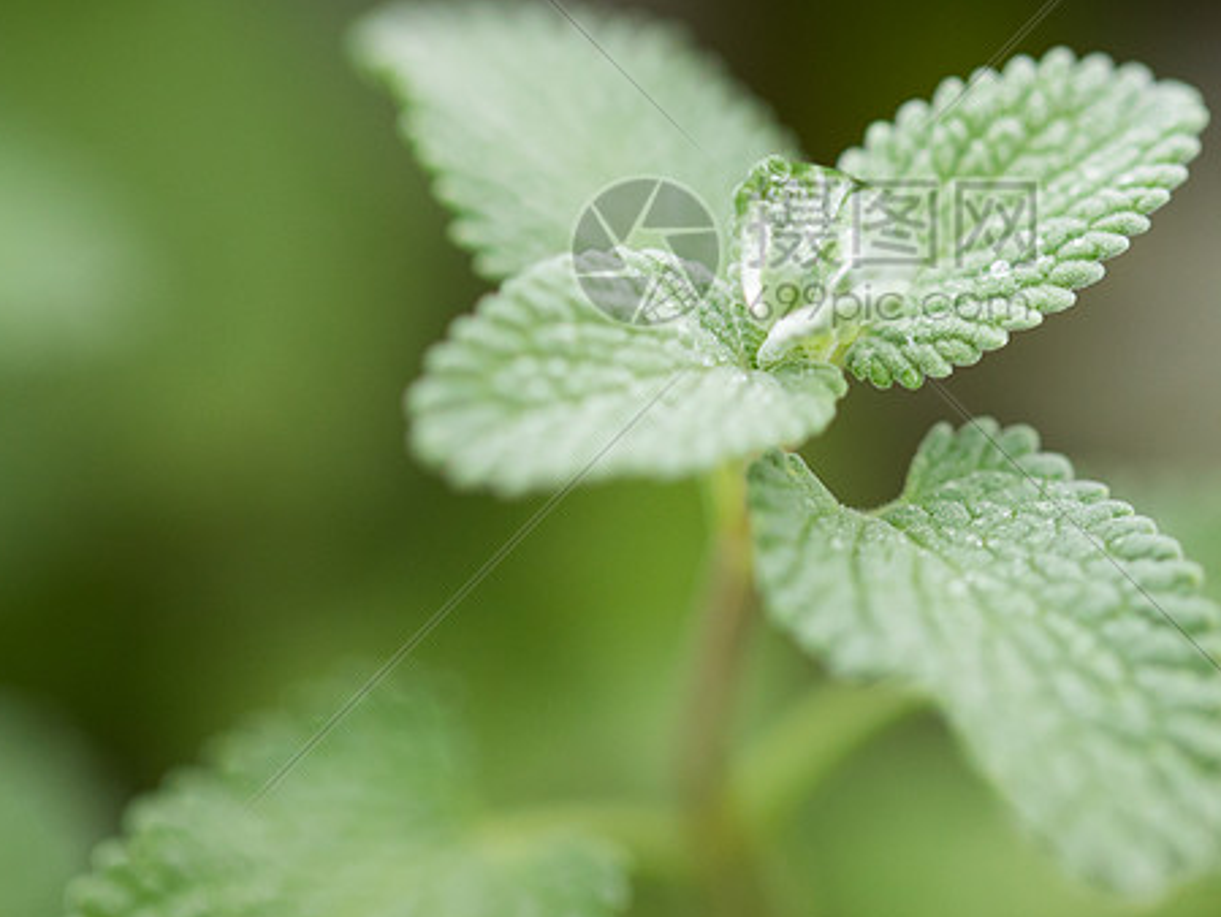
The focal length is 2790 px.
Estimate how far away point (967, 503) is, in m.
0.15
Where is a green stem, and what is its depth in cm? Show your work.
Position in the image: (812, 747)
Edge pixels: (739, 807), (904, 687)
Apparent size = √((904 − 739)² + (807 − 687)²) = 204 px
True size ≈ 1.4 cm
Distance = focal length × true size ÷ apparent size = 2790 × 1.4 ÷ 204 = 19.1 cm
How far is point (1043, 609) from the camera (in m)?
0.15
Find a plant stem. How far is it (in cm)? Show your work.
Position in the image: (717, 663)
Edge pixels: (701, 855), (733, 465)
Apparent size = √((733 − 701)² + (855 − 465)²) = 391 px
True size ≈ 2.5 cm
Distance = focal length × true size ÷ apparent size = 2790 × 2.5 ÷ 391 = 17.8 cm
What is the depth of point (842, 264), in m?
0.16
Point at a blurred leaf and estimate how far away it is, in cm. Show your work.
Position in the image: (332, 893)
Edge pixels: (71, 910), (619, 872)
Apparent size = √((619 − 71)² + (910 − 872)²) = 549 px
True size ≈ 3.2 cm
Distance = focal length × true size ÷ apparent size = 2790 × 3.2 ÷ 549 = 16.3 cm
